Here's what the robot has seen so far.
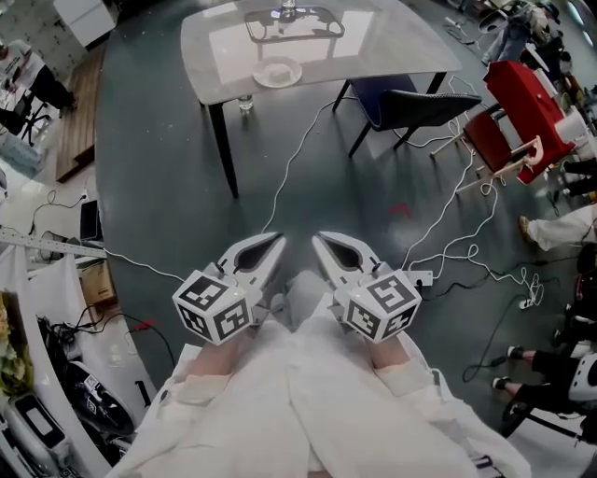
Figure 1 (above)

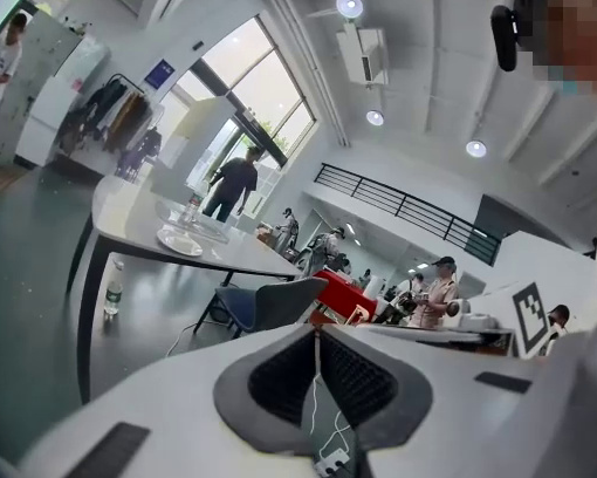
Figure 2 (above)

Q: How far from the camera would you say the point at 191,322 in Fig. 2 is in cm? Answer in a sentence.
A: The z-distance from the camera to the point at 191,322 in Fig. 2 is 112 cm.
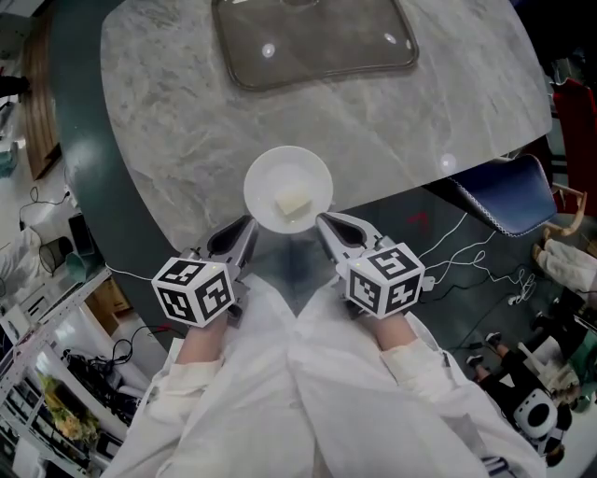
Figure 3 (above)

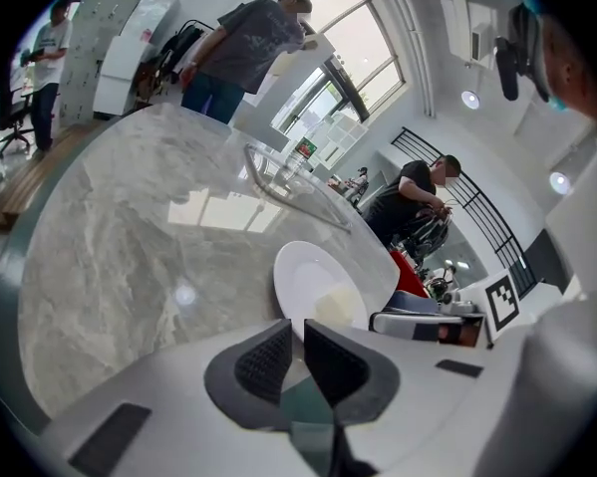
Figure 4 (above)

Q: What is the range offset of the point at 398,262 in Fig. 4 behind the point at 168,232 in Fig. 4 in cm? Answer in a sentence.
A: The front-to-back separation from the point at 168,232 in Fig. 4 back to the point at 398,262 in Fig. 4 is 128 cm.
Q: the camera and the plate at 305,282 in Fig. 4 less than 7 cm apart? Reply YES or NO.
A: NO
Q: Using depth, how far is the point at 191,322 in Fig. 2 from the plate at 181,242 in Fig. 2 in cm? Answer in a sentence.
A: distance from the point at 191,322 in Fig. 2 to the plate at 181,242 in Fig. 2 is roughly 95 cm
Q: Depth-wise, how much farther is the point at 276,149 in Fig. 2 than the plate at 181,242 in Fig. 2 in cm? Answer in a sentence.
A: The difference in camera distance, the point at 276,149 in Fig. 2 minus the plate at 181,242 in Fig. 2, is 416 cm.
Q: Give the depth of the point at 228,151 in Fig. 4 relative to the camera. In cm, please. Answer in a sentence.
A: The point at 228,151 in Fig. 4 lies at roughly 27 cm from the camera.
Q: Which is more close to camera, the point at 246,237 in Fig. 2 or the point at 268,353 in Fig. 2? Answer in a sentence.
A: Of the point at 246,237 in Fig. 2 and the point at 268,353 in Fig. 2, nearest the camera position is the point at 268,353 in Fig. 2.
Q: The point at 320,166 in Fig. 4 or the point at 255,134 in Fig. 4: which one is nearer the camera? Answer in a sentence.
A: Between the point at 320,166 in Fig. 4 and the point at 255,134 in Fig. 4, the one that comes first in depth is the point at 255,134 in Fig. 4.
